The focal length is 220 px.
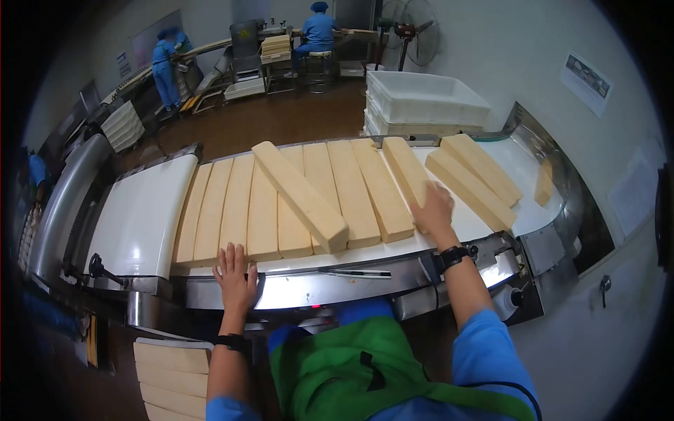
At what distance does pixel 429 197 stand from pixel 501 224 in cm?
28.0

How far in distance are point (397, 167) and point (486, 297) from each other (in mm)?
448

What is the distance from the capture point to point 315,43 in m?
2.328

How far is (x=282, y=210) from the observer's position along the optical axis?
0.521m

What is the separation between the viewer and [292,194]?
0.441 m

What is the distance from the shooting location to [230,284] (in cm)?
41.2

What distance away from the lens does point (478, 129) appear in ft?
3.688

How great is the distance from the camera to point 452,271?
38.6 cm

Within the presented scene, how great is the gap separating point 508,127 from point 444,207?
109.1 centimetres

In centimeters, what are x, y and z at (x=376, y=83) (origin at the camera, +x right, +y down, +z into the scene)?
(16.3, -69.1, 95.0)

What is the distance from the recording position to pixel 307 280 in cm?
47.1

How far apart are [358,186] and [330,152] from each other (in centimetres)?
16.3

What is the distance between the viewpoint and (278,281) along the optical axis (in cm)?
47.2

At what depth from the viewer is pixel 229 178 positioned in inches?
23.06

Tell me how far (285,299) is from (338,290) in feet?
0.402

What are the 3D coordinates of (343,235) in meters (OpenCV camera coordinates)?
(-0.001, 0.035, 0.426)

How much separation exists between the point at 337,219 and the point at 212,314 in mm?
551

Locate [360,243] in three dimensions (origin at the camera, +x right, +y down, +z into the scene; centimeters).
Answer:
(3.7, 6.0, 50.4)
